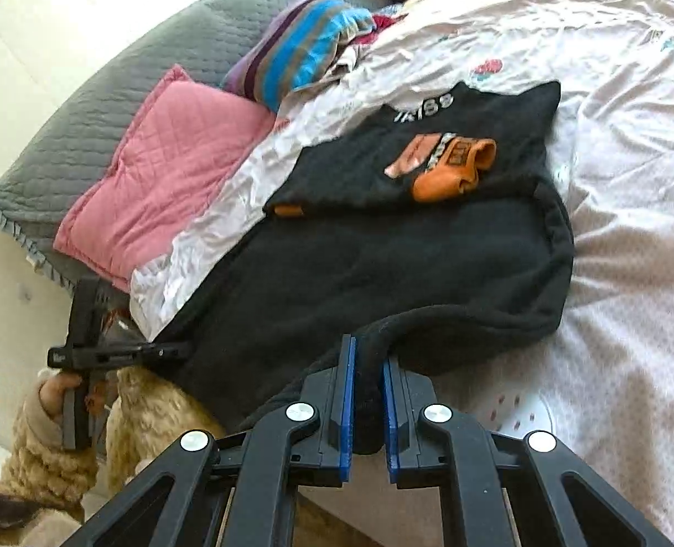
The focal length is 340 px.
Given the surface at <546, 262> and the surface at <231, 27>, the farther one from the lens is the surface at <231, 27>.
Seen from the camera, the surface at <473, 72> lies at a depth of 42.8 cm.
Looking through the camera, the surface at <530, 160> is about 23.5 cm away.
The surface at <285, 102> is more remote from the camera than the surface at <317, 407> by 76.2 cm.
